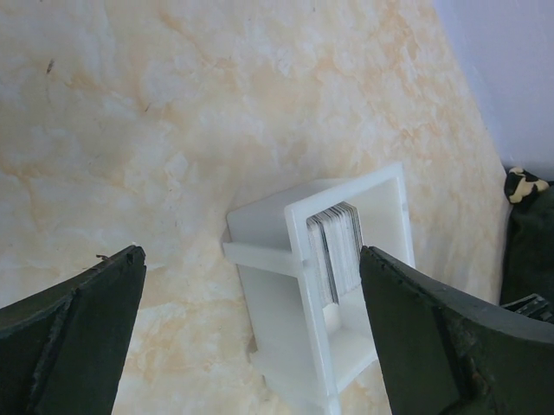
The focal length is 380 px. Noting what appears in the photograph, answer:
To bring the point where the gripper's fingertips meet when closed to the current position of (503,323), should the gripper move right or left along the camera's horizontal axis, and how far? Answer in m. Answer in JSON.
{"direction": "right", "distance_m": 0.056}

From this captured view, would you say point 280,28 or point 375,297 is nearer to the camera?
point 375,297

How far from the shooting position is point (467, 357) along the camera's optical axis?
0.078m

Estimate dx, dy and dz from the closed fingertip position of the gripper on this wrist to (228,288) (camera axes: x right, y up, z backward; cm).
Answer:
(-2.5, -4.0, -12.3)

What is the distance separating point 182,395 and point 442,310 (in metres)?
0.215

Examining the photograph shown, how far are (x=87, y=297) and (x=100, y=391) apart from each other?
0.100 ft

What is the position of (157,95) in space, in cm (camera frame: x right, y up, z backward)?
(-7.6, 7.1, -23.0)

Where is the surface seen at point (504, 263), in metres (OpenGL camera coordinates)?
(0.399, -0.098, -0.684)

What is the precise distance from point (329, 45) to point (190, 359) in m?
0.288

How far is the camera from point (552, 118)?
590mm

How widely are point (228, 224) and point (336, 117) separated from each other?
0.510 feet

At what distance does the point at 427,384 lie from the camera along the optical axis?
9.5 cm

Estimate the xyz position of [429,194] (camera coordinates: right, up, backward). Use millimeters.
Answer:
(191, 17, -483)

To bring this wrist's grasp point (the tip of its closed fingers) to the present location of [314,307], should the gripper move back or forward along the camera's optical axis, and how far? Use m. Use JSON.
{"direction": "forward", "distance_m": 0.070}

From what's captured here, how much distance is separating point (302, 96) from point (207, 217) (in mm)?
138

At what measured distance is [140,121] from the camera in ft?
0.730

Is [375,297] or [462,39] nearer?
[375,297]

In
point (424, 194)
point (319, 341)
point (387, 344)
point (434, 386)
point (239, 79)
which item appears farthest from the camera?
point (424, 194)

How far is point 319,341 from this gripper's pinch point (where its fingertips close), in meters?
0.102

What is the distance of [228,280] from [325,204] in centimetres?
9.8

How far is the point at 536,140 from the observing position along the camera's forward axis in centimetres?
63.9

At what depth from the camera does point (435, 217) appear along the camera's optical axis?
1.631 ft

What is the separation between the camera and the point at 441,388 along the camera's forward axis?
8.8cm

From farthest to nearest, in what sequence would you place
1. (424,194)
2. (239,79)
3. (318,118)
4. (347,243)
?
(424,194), (318,118), (239,79), (347,243)

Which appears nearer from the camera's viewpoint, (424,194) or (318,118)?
(318,118)

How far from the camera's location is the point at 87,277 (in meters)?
0.103

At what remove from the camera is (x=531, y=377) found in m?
0.061
